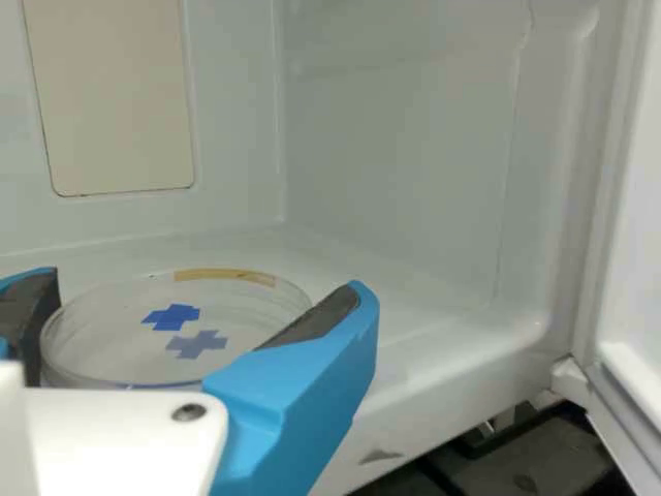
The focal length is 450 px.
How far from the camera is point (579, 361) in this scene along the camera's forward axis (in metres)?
0.218

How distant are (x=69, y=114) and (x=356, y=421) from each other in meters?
0.294

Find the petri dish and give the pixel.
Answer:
(175, 336)

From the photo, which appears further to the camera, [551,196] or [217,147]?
[217,147]

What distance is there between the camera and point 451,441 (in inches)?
8.24

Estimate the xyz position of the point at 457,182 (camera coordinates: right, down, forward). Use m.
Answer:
(0.067, -0.036, 0.247)

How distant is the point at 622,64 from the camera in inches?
6.82

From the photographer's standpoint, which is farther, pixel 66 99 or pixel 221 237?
pixel 221 237

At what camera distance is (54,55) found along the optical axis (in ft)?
1.001

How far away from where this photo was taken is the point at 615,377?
17.6cm

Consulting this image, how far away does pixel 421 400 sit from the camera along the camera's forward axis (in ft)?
0.578

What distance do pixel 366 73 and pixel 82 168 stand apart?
214 millimetres

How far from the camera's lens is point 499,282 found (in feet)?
0.758

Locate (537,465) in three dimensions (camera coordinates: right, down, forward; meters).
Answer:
(0.089, 0.096, 0.199)

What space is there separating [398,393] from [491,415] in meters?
0.063

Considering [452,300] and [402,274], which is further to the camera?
[402,274]

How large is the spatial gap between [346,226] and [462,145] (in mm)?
124

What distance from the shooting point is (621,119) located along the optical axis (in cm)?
17.4
